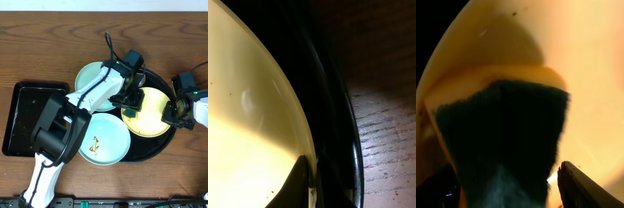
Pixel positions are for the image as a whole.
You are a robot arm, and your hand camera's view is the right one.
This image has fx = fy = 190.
- how much do we shift the wrist sideways to center the fingers on the yellow plate at x=601, y=75
- Right 55mm.
